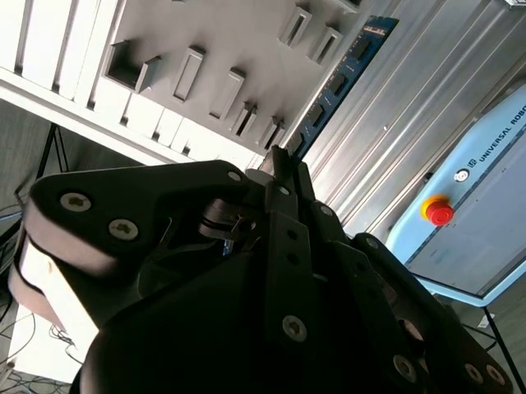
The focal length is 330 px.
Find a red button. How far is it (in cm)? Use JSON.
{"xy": [439, 213], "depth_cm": 38.4}
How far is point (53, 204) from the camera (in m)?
0.071
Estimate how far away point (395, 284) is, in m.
0.111
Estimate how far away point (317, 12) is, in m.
0.323
